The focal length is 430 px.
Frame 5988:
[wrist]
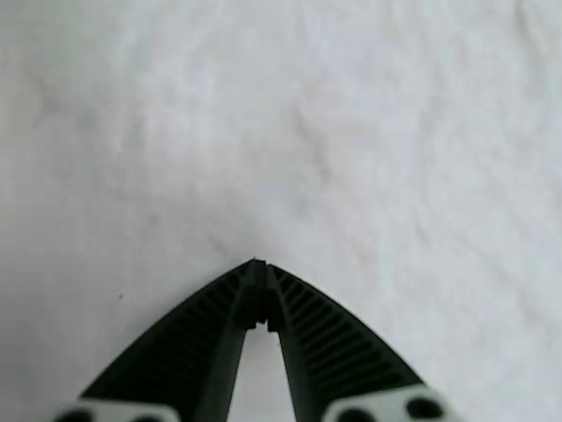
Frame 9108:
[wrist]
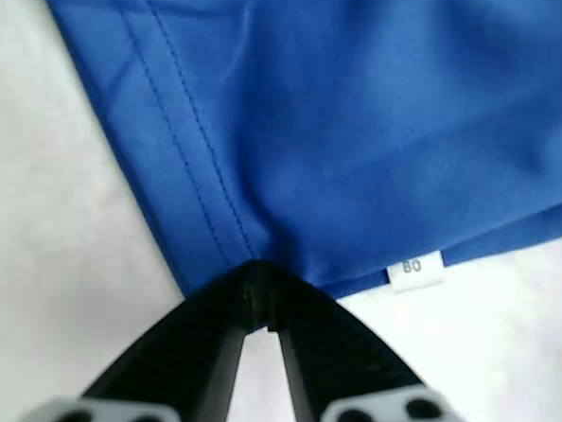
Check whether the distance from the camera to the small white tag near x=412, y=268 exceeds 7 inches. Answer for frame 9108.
No
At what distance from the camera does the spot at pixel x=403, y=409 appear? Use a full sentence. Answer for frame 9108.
The camera's distance to the spot at pixel x=403, y=409 comes out to 3.0 inches.
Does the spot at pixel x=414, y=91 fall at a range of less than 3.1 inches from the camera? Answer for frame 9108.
No
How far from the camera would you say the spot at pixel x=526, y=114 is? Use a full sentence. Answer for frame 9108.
Measured from the camera, the spot at pixel x=526, y=114 is 4.2 inches away.
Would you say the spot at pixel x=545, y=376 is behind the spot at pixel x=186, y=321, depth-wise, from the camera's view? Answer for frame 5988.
Yes
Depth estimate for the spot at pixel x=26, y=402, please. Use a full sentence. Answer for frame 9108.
The distance from the camera to the spot at pixel x=26, y=402 is 5.6 inches.
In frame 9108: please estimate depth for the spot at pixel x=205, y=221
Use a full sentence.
From where the picture was taken, the spot at pixel x=205, y=221 is about 4.6 inches away.
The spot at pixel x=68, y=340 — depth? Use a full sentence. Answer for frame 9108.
Relative to the camera, the spot at pixel x=68, y=340 sits at a depth of 5.3 inches.
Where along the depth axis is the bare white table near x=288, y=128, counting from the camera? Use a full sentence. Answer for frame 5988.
The camera's distance to the bare white table near x=288, y=128 comes out to 5.1 inches.
